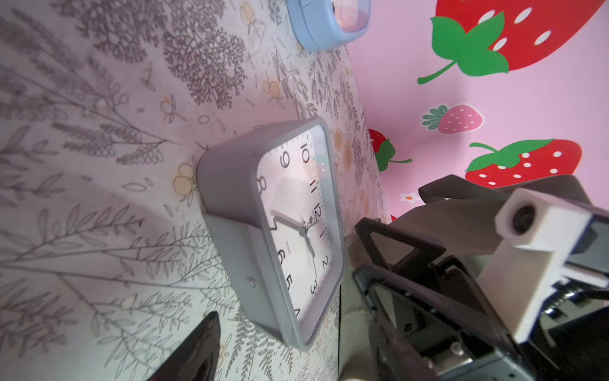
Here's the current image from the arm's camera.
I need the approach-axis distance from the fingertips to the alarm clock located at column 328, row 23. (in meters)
Around 0.151 meters.
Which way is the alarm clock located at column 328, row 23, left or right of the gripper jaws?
Right.
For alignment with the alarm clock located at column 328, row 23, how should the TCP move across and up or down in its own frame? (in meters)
0.026 meters right; 0.128 meters up.
